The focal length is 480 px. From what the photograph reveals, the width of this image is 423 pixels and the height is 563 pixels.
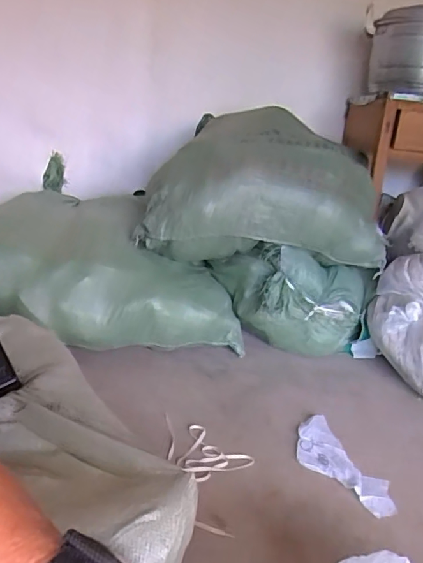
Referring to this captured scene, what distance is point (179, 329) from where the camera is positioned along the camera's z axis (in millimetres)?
1351

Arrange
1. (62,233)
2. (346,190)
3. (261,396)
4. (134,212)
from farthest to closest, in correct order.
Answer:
(134,212) → (62,233) → (346,190) → (261,396)

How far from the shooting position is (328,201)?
1368 mm

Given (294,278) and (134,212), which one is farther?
(134,212)

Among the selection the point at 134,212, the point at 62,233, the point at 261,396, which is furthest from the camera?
the point at 134,212

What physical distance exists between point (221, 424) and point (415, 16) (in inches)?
52.46

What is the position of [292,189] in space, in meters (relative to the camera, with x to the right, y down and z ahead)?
(0.236, -0.267, 1.395)

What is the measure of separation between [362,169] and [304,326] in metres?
0.51

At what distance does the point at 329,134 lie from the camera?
87.25 inches

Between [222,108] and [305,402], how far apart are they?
1.33 metres

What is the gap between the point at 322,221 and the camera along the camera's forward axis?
4.509 feet

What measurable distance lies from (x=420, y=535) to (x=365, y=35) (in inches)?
67.59

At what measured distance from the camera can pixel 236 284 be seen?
1483mm

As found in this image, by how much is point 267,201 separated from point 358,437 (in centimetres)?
70.2

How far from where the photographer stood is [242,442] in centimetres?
104.9

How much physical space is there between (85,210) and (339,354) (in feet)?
3.45

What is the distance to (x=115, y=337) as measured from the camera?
52.67 inches

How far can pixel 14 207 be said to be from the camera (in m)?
1.73

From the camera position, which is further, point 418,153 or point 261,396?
point 418,153

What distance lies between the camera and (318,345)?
4.794 feet

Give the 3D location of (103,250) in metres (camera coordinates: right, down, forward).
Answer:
(-0.315, -0.089, 1.430)

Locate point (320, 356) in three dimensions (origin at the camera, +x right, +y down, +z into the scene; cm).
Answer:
(33.9, 23.4, 147.2)

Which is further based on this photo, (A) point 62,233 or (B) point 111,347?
(A) point 62,233
